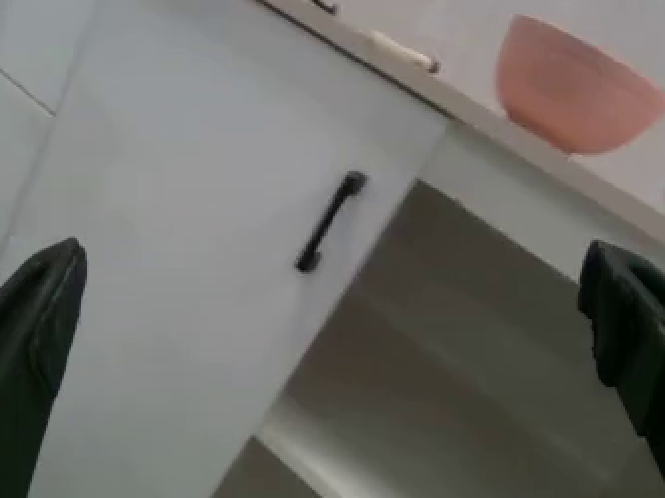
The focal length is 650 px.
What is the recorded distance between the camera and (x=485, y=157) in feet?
1.695

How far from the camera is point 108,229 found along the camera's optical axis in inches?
28.18

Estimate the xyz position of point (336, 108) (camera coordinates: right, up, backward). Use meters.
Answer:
(0.002, 0.122, -0.572)

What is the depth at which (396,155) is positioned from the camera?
552 mm

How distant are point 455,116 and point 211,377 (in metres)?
0.359

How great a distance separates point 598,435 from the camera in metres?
0.871

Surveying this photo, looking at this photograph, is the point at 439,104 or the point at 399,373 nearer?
the point at 439,104

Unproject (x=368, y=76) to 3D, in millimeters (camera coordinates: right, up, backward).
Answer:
(28, 145, -555)

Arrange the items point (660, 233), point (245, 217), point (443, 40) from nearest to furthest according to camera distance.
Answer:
point (660, 233), point (245, 217), point (443, 40)

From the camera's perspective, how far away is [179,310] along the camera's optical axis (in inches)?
26.73

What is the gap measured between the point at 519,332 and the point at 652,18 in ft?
1.630

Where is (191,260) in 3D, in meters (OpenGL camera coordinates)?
(-0.147, -0.013, -0.664)

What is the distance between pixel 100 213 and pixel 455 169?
0.408 metres

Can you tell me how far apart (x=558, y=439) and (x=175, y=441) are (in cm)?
47.0

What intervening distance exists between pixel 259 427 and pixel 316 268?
0.584ft

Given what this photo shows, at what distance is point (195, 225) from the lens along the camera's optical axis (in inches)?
25.88

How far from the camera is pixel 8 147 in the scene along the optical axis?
2.563 ft

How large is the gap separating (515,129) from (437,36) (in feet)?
2.219

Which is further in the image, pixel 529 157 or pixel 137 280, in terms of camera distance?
pixel 137 280

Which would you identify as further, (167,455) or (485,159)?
(167,455)

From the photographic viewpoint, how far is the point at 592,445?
0.844 m

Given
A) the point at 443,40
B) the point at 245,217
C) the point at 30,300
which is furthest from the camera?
the point at 443,40

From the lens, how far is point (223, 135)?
2.065 feet
